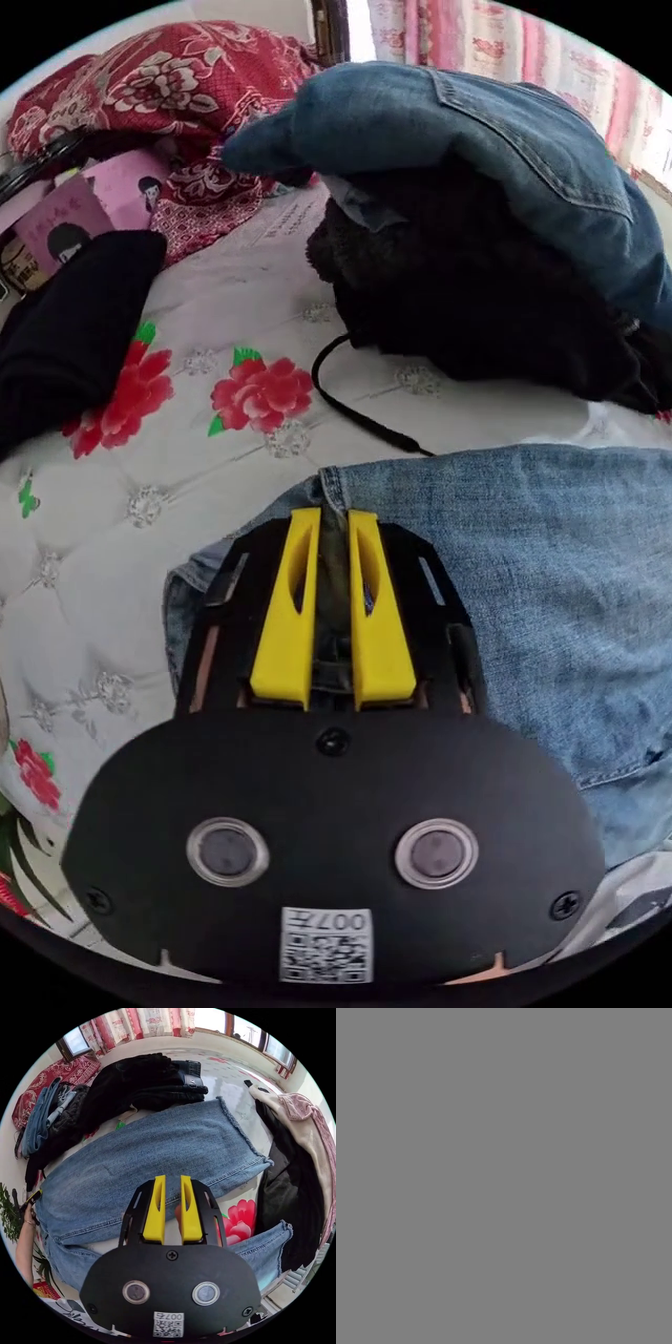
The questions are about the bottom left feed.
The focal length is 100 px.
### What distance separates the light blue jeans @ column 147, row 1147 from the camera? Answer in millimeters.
203 mm

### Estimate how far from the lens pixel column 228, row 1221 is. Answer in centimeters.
16.6 cm

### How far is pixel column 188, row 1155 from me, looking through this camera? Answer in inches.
7.6 in

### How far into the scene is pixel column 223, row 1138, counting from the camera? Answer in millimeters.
206 mm

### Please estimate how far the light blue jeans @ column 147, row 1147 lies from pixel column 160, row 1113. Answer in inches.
4.0 in

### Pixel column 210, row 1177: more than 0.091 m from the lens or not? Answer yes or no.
Yes

